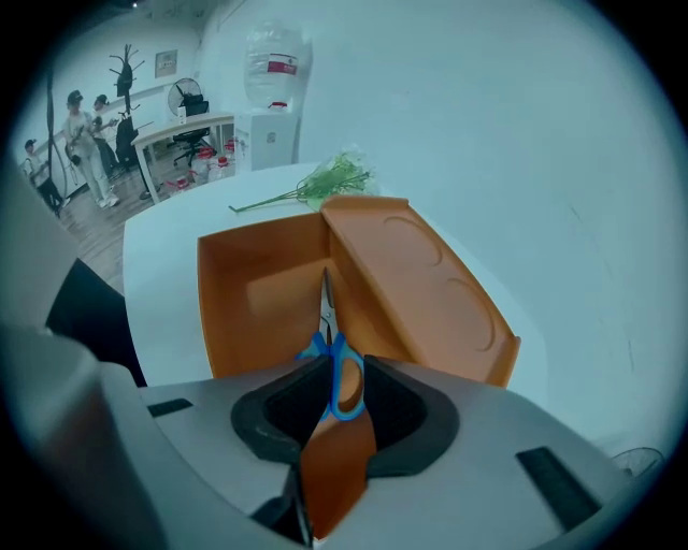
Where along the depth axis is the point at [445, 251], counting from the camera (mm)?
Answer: Maybe 177 mm.
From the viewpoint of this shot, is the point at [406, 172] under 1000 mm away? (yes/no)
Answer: yes
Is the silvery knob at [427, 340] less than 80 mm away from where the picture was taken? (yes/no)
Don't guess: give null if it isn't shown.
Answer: null
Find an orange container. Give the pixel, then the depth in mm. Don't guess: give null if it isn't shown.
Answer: [258, 289], 147 mm
